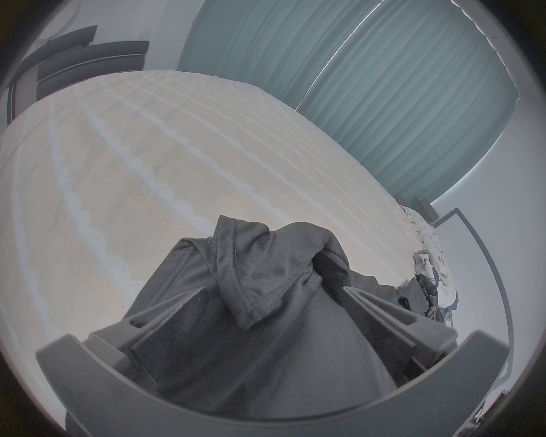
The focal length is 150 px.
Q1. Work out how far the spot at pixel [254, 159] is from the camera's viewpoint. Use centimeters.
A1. I'd say 23.1 cm.

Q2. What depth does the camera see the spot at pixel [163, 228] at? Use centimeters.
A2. It's about 10.5 cm away.

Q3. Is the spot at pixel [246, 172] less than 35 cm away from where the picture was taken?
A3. yes

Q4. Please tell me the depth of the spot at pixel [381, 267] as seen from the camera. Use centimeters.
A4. Approximately 24.9 cm.

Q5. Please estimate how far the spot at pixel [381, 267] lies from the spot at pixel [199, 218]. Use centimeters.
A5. My estimate is 32.8 cm.

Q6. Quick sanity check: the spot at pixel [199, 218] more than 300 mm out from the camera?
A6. no

